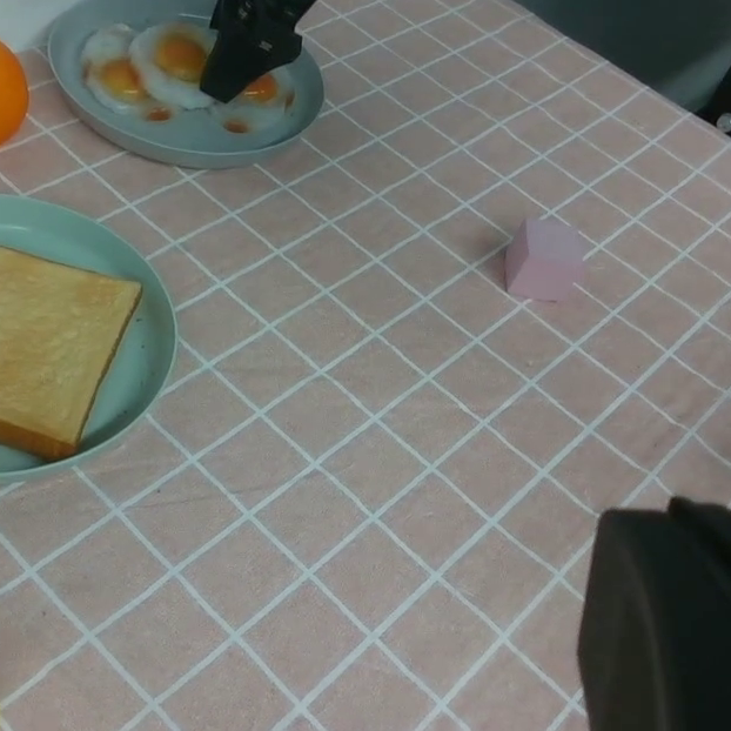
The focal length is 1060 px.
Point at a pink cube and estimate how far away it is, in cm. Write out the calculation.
Location: (545, 256)
Edge pixels: (544, 219), (544, 300)
Size in the image = 300 - 219 = 81 px
Real size: about 5.2 cm
Distance = focal length * real size / size in the image = 1060 * 5.2 / 81 = 68.0 cm
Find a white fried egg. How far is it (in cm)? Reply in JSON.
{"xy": [112, 76], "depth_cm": 72.0}
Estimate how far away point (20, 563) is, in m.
0.481
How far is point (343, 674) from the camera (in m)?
0.474
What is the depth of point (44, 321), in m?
0.544
